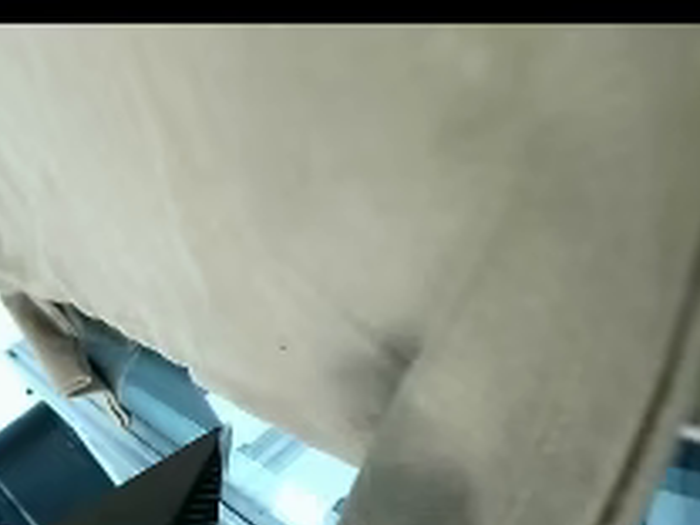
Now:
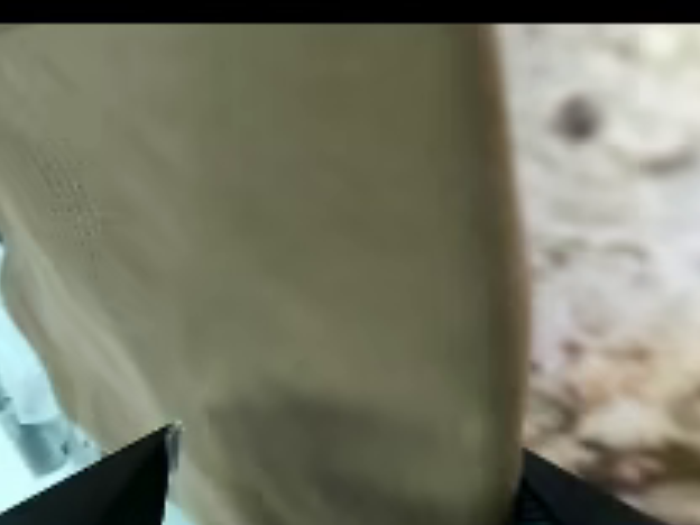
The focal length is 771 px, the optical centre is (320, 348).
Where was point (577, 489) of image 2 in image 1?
on the gripper
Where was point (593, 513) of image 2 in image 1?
on the gripper
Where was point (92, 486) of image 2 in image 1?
on the gripper
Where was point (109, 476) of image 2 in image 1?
on the gripper
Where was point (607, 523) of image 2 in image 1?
on the gripper
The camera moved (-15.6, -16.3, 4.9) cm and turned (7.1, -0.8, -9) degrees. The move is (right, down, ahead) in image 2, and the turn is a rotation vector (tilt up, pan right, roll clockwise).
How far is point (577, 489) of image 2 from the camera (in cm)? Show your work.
In image 1: it moves with the camera, so can't triangulate
Estimated depth ≈ 16.1 cm
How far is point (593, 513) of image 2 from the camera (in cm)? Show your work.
In image 1: it moves with the camera, so can't triangulate
Estimated depth ≈ 14.9 cm
